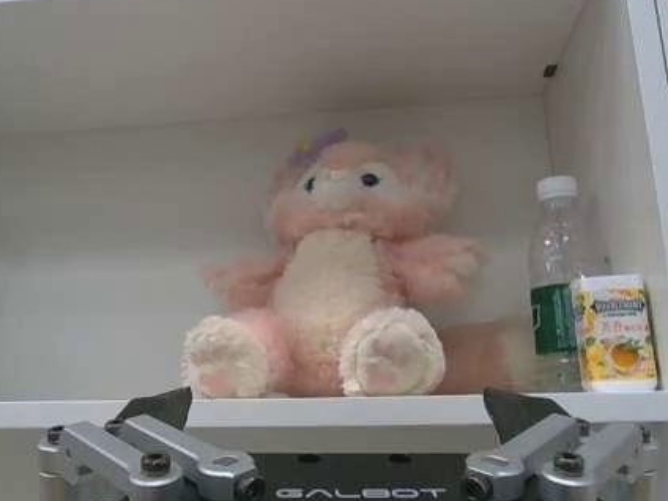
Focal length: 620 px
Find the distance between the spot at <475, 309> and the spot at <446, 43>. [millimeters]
It's about 263 millimeters.

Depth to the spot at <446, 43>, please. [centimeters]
58.6 centimeters or so.

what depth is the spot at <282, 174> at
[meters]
Maybe 0.640 meters.

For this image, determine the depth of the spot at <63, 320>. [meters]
About 0.679 meters from the camera.

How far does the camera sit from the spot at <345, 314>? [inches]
The camera is 19.8 inches from the spot at <345, 314>.

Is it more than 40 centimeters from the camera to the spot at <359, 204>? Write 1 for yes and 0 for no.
1

